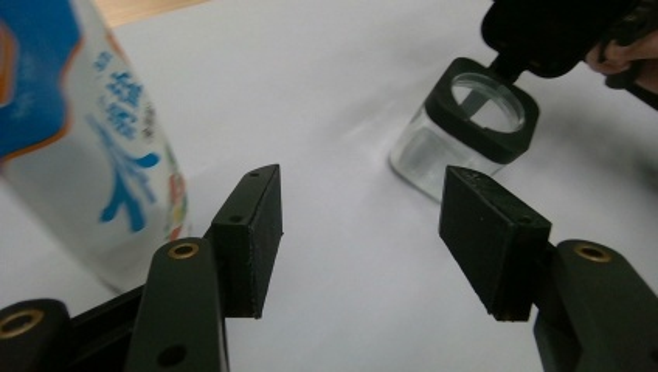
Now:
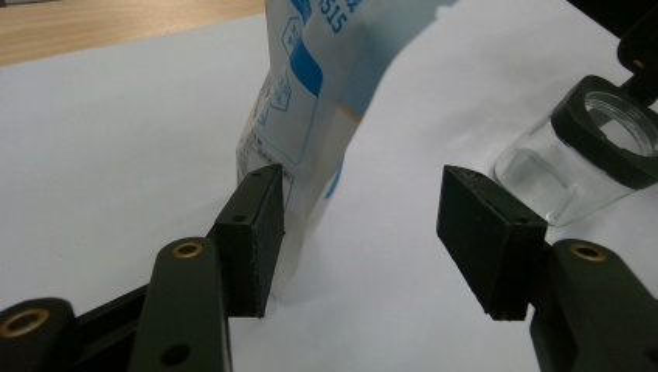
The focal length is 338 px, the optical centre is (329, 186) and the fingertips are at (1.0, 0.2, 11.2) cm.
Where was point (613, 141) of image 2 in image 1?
[479, 122]
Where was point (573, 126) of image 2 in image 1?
[442, 111]
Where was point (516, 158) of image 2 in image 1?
[413, 142]
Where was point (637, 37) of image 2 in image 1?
[497, 19]
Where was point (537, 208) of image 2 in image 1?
[434, 190]
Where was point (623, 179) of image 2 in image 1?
[493, 156]
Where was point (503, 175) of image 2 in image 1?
[398, 163]
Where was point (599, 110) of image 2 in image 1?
[474, 89]
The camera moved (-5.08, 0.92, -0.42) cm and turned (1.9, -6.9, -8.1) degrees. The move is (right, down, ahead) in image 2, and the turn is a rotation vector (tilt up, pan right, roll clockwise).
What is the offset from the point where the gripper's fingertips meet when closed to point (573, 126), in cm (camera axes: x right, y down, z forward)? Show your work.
Match in image 1: (442, 111)
Lens distortion: small
Corrected for the turn = (442, 111) rotated by (-1.9, 6.9, 8.1) degrees = (498, 139)
Parallax in x = 498 - 573 = -75 px
Pixels from centre = 498 - 329 = 169 px
Depth = (focal length × move right - pixels from centre × move ahead) / parallax = (338 × (-5.08) - 169 × (-0.42)) / (-75) = (-1717.04 - (-70.98)) / (-75) = -1646.06 / (-75) = 21.9 cm
Right of the camera ≈ 16.0 cm
Down from the camera ≈ -4.0 cm
From the fingertips = (right, down, depth) - fingertips = (16.0, -4.0, 21.9) - (1.0, 0.2, 11.2) = (15.0, -4.2, 10.7) cm
If I closed now, would that point be between the fingertips? no
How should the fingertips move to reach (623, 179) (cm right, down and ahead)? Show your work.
Match in image 1: (493, 156)
Lens distortion: small
Corrected for the turn = (493, 156) rotated by (-1.9, 6.9, 8.1) degrees = (548, 194)
Parallax in x = 548 - 623 = -75 px
Pixels from centre = 548 - 329 = 219 px
Depth = (focal length × move right - pixels from centre × move ahead) / parallax = (338 × (-5.08) - 219 × (-0.42)) / (-75) = (-1717.04 - (-91.98)) / (-75) = -1625.06 / (-75) = 21.7 cm
Right of the camera ≈ 19.1 cm
Down from the camera ≈ -0.5 cm
From the fingertips = (right, down, depth) - fingertips = (19.1, -0.5, 21.7) - (1.0, 0.2, 11.2) = (18.1, -0.7, 10.5) cm
If I closed now, would that point be between the fingertips? no
